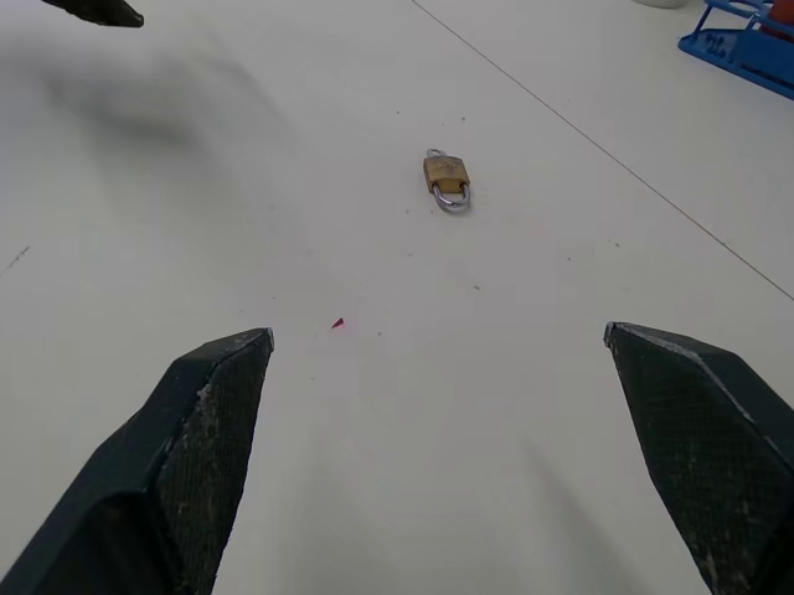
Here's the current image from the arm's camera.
Give your best guess for how wide the small brass padlock is.
1) 4.0 centimeters
2) 2.5 centimeters
2)
Checking: how far is the small brass padlock from my camera right now?
1) 28.1 centimeters
2) 59.5 centimeters
3) 13.2 centimeters
1)
